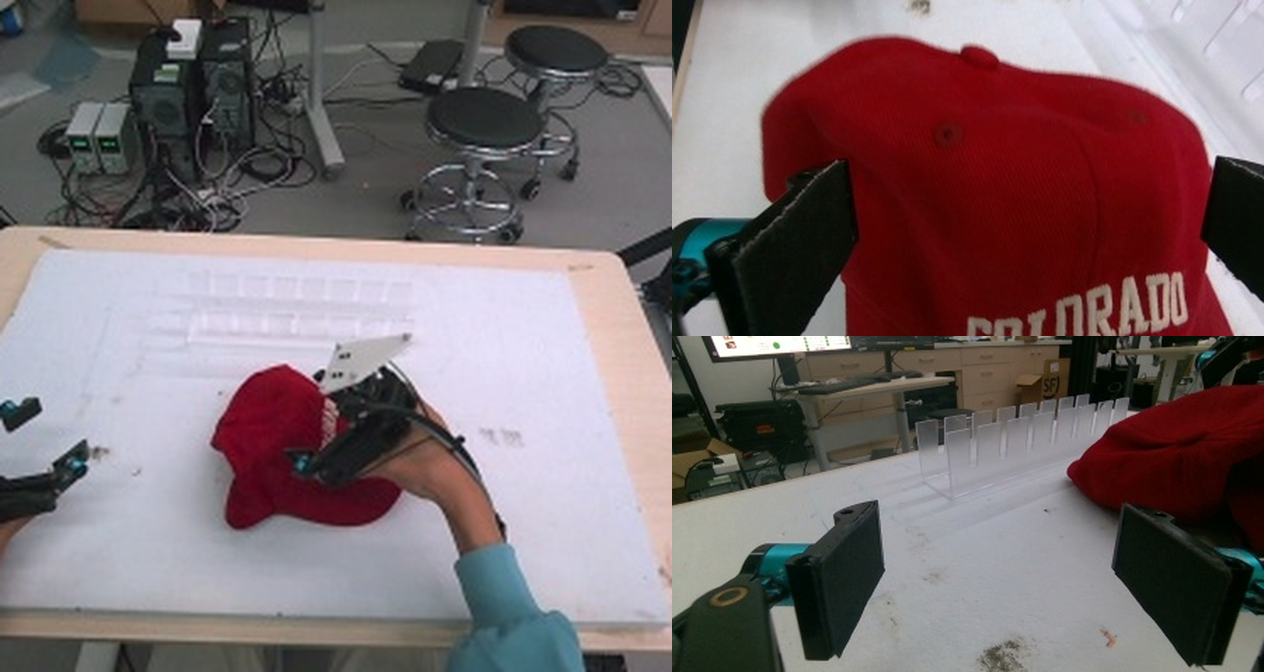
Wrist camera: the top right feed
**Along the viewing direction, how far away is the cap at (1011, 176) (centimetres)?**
Roughly 9 centimetres

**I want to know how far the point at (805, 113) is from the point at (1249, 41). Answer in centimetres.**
Roughly 23 centimetres

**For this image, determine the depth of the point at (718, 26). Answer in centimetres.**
Roughly 29 centimetres

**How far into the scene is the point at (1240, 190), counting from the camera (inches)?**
Roughly 3 inches

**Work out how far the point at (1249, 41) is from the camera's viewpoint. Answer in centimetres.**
Roughly 20 centimetres

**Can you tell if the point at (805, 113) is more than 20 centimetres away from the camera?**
No

